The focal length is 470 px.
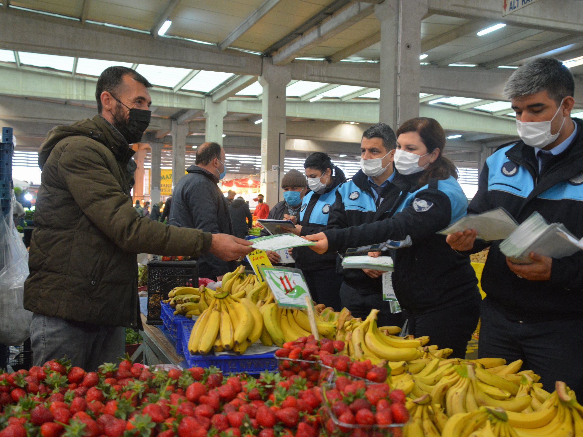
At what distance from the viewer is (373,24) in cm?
933

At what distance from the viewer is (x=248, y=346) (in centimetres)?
190

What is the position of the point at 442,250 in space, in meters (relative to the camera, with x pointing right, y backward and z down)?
(0.73, -2.26, 0.15)

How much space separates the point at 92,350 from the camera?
2.10m

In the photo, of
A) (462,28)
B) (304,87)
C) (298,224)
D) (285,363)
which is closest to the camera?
(285,363)

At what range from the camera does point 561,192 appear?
1774mm

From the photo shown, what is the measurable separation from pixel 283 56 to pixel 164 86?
19.0ft

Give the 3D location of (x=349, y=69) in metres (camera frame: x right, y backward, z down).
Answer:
(1.47, -11.91, -3.80)

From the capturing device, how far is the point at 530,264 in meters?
1.68

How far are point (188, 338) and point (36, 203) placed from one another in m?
0.87

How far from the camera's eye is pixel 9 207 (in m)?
3.61

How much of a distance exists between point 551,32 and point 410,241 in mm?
9963

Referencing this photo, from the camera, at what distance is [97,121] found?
2052 mm

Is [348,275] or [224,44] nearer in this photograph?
[348,275]

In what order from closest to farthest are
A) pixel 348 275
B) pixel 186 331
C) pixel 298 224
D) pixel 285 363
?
pixel 285 363 → pixel 186 331 → pixel 348 275 → pixel 298 224

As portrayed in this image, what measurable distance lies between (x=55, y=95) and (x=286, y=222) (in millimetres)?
14240

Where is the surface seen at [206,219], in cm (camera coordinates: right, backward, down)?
(-64, -348, 1)

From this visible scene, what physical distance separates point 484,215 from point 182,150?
18.7 meters

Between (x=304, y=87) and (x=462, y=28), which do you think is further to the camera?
(x=304, y=87)

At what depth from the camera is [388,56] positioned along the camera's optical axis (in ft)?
23.9

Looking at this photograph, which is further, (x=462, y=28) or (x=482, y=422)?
(x=462, y=28)

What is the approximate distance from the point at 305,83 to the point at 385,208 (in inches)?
506

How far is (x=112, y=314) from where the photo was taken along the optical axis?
1.98 m
